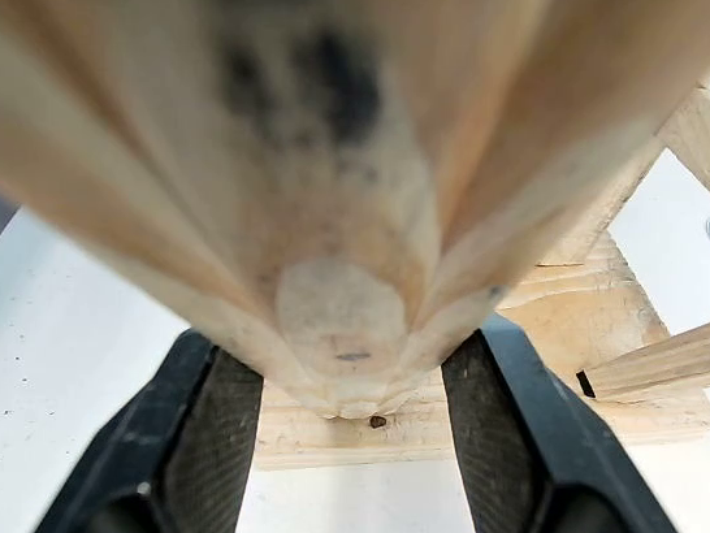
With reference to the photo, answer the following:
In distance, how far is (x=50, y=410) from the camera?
0.21 metres

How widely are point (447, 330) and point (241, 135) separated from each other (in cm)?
4.6

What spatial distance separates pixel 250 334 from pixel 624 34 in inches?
2.20

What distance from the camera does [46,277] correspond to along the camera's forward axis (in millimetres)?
261

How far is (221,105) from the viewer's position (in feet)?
0.12

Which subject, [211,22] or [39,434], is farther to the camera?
[39,434]

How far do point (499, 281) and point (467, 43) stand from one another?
0.116 ft

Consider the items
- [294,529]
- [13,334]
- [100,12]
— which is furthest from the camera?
[13,334]

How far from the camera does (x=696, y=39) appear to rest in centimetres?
3.7

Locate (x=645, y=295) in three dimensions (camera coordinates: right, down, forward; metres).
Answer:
(0.182, 0.019, 0.253)

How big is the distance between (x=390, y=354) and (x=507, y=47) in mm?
47

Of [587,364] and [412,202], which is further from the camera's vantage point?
[587,364]

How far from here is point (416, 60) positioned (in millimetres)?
35

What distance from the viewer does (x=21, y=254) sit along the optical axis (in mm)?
272

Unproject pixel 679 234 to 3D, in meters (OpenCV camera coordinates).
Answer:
(0.250, -0.024, 0.315)

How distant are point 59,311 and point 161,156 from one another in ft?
0.88

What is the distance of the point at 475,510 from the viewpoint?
0.07 metres

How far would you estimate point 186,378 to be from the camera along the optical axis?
0.06 m

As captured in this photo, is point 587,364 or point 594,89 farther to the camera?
point 587,364

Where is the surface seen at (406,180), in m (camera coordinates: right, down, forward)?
(0.006, -0.009, 0.044)

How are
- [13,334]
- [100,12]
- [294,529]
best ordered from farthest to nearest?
1. [13,334]
2. [294,529]
3. [100,12]

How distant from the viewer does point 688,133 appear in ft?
0.59
